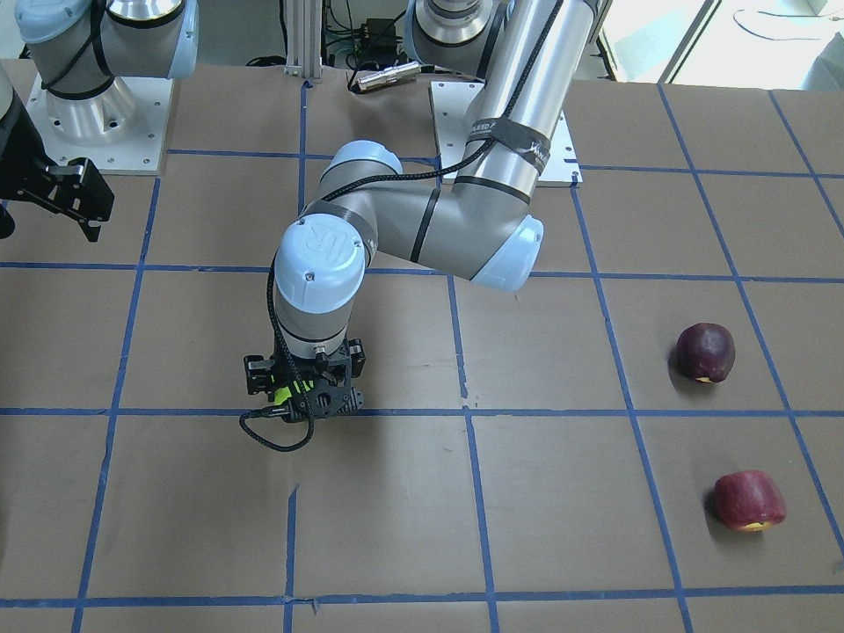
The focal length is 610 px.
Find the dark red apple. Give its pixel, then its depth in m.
(708, 354), 0.859 m
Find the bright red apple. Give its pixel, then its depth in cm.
(745, 501), 75.5 cm
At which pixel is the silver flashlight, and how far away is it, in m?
(396, 72), 1.192 m
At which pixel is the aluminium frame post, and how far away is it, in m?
(303, 49), 1.145 m
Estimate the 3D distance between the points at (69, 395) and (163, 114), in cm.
54.8
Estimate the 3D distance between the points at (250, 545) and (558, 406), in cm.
46.5
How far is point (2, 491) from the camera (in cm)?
78.1
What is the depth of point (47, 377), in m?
0.862
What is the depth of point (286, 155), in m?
1.090
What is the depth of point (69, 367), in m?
0.869
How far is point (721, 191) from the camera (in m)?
1.096
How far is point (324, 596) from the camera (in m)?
0.738
